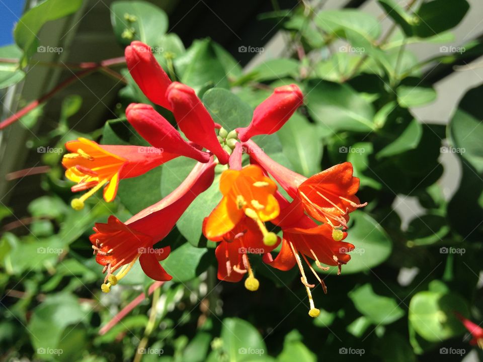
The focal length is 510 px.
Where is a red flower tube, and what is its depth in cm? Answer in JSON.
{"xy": [146, 231], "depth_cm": 13.3}
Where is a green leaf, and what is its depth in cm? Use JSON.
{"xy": [338, 107], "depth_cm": 19.7}
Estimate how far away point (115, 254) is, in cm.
13.4
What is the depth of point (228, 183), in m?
0.119
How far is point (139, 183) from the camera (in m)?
0.171
